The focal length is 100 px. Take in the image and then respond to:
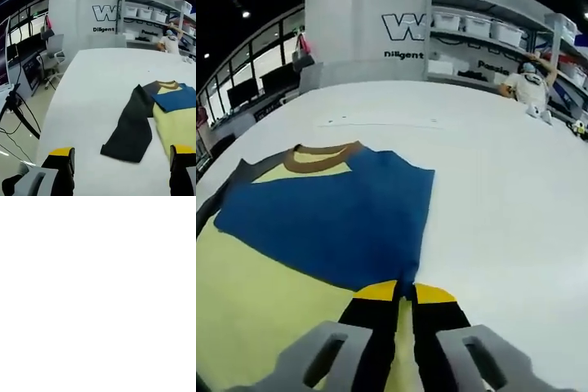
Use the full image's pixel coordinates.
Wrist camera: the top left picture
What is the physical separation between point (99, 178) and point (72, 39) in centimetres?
260.2

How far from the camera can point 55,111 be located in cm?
32.7

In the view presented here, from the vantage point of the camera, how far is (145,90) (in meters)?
0.36

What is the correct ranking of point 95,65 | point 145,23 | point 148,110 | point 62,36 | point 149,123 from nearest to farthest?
1. point 149,123
2. point 148,110
3. point 95,65
4. point 62,36
5. point 145,23

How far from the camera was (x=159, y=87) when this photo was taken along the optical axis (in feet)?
1.23

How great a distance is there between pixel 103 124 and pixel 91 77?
0.901ft

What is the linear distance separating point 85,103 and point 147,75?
340 millimetres

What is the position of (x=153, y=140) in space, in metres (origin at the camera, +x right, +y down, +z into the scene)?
(0.138, 0.111, 0.211)

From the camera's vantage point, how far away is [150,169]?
15.7 centimetres

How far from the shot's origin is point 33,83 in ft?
5.88

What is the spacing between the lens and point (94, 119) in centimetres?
28.9

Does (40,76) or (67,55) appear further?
(67,55)

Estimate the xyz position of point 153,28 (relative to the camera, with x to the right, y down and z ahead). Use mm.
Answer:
(1421, -2030, 2030)

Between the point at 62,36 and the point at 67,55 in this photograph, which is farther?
the point at 67,55

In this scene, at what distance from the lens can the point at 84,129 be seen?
264 mm

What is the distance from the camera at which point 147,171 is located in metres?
0.16

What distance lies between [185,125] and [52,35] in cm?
262.4

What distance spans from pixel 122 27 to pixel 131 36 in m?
0.29

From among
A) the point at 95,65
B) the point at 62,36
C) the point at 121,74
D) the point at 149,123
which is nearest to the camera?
the point at 149,123

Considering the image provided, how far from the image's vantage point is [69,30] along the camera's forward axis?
6.329 ft

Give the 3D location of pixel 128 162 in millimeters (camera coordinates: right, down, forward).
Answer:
(61, 143, 183)

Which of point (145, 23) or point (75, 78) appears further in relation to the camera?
point (145, 23)

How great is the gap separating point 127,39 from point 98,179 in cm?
222.2
